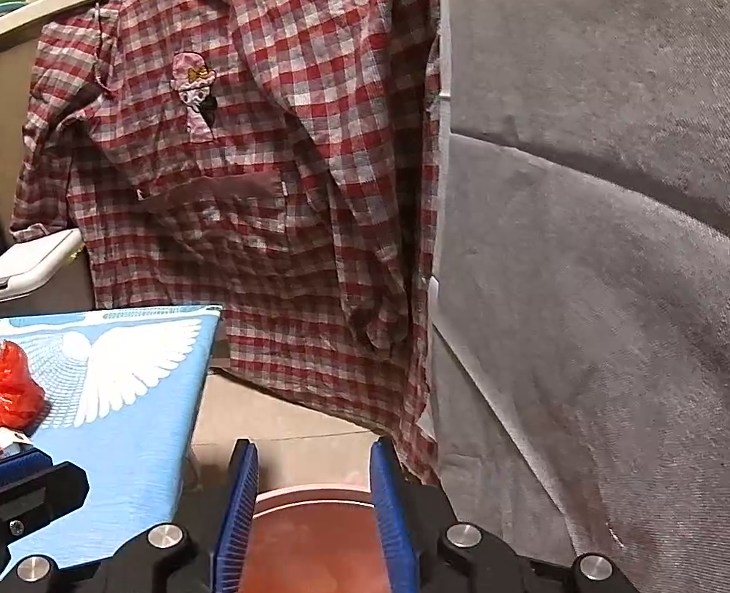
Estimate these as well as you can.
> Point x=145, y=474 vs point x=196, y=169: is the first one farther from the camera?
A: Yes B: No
B: No
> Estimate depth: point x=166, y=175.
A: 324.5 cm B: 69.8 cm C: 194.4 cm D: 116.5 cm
B: 69.8 cm
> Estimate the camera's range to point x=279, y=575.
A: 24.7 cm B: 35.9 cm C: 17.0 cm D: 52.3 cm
B: 35.9 cm
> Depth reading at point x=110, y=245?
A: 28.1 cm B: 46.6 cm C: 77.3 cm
C: 77.3 cm
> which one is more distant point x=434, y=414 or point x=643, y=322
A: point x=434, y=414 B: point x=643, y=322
A: point x=434, y=414
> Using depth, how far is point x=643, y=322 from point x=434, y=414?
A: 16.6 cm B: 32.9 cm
B: 32.9 cm
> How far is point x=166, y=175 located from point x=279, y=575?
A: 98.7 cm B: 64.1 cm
B: 64.1 cm
